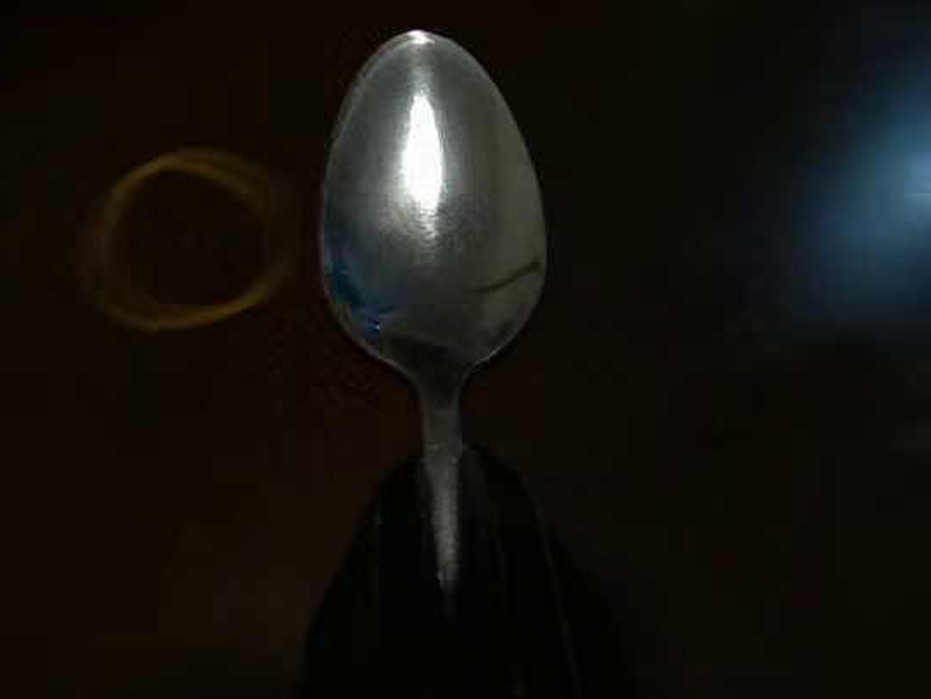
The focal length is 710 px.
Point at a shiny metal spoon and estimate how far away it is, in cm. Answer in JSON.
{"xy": [431, 195], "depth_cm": 11.3}
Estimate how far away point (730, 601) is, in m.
0.098
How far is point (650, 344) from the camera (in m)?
0.111
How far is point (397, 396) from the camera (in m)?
0.110
